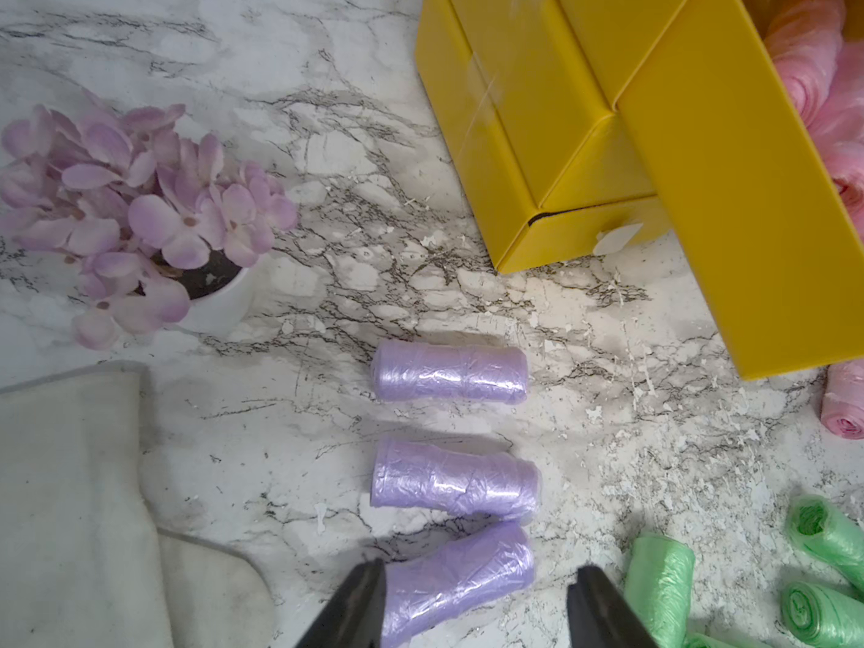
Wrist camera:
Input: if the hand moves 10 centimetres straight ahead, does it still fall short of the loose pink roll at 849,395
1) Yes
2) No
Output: 1) Yes
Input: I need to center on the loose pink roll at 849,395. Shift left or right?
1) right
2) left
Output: 1) right
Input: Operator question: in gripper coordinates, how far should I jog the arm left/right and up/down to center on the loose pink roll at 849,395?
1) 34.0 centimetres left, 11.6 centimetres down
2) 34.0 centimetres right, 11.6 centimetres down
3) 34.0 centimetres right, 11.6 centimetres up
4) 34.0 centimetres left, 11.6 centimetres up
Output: 2) 34.0 centimetres right, 11.6 centimetres down
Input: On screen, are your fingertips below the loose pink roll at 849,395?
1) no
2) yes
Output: 2) yes
